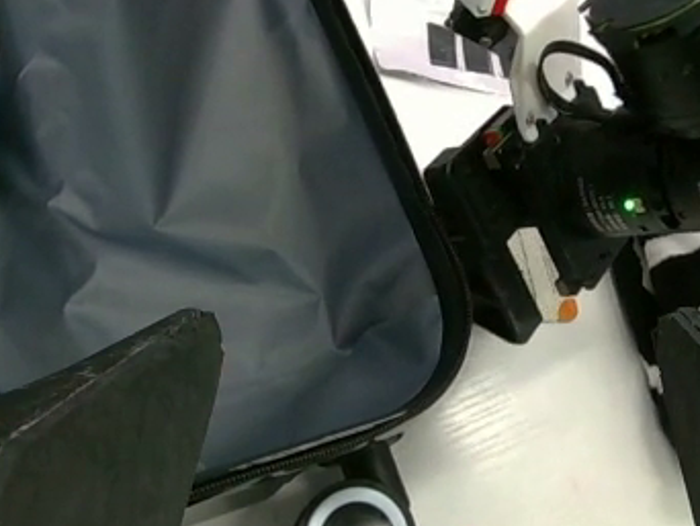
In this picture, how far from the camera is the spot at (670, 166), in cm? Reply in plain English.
From the viewpoint of this photo, the spot at (670, 166) is 30.8 cm away.
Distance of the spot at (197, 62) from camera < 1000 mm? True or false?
True
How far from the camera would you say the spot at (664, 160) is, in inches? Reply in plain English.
The depth of the spot at (664, 160) is 12.2 in.
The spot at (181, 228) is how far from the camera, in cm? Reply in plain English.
The distance between the lens and the spot at (181, 228) is 44.0 cm.
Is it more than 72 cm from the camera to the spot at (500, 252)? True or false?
False
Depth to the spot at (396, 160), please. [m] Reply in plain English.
The z-distance from the camera to the spot at (396, 160) is 0.388 m.
